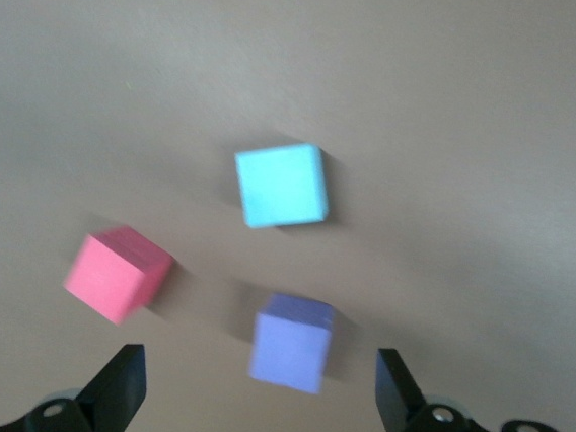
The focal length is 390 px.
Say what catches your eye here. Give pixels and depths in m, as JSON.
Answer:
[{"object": "pinkish-red block", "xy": [116, 274], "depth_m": 0.344}, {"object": "purple block", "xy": [291, 343], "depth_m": 0.325}, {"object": "light blue block", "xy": [281, 185], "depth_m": 0.309}]

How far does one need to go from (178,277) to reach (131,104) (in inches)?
6.95

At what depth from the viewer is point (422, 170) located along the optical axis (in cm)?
34.5

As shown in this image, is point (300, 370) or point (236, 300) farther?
point (236, 300)

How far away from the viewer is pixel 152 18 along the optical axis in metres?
0.368

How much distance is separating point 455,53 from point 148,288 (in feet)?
1.148

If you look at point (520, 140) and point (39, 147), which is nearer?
point (520, 140)

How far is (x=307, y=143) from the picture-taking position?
359 millimetres

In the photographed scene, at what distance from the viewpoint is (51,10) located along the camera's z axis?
1.257ft

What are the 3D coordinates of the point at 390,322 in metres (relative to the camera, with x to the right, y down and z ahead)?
(0.097, 0.101, 0.368)

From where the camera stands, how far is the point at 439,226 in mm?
349

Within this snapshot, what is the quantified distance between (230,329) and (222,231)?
0.329 ft

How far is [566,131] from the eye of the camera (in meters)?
0.322

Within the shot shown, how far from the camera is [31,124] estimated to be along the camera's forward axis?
40.3 cm

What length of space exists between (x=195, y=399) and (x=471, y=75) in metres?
0.410

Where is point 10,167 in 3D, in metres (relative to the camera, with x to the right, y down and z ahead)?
(-0.295, -0.051, 0.414)

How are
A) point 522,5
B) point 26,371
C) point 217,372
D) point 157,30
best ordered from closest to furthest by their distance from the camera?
point 522,5 < point 157,30 < point 217,372 < point 26,371

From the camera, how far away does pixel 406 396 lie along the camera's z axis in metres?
0.116
